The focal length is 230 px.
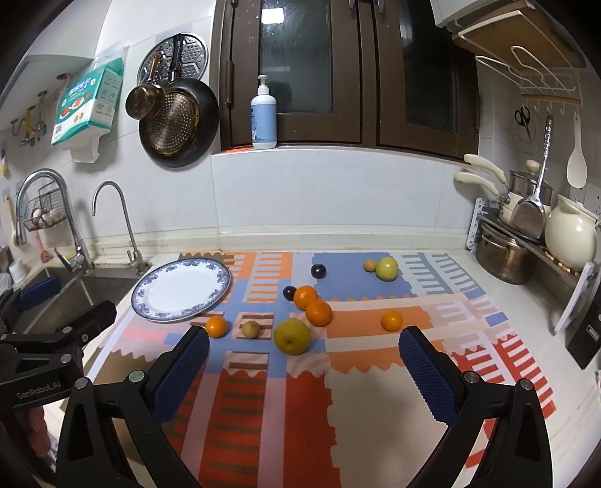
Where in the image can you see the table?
[526,312]

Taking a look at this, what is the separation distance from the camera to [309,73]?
0.457 m

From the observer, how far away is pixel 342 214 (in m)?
0.563

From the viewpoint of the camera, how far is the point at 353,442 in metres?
0.182

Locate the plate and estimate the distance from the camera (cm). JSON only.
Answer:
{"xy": [150, 306], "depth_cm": 36.9}

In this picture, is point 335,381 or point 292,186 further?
point 292,186

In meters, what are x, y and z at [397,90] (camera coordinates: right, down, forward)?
(0.248, -0.446, 0.459)

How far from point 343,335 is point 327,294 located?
0.352 feet

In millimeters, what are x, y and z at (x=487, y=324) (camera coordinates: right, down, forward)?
(337, 122, 314)

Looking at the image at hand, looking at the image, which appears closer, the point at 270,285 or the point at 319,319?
the point at 319,319

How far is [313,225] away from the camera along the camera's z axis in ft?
1.889

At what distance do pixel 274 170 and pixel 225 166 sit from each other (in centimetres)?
12.1

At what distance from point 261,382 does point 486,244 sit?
0.607 meters

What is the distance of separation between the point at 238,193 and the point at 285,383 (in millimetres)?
436

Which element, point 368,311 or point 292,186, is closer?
point 368,311

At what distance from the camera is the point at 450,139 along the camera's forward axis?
0.517 metres

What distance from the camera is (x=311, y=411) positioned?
8.73 inches

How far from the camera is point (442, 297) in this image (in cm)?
39.9

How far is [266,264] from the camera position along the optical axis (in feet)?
1.699
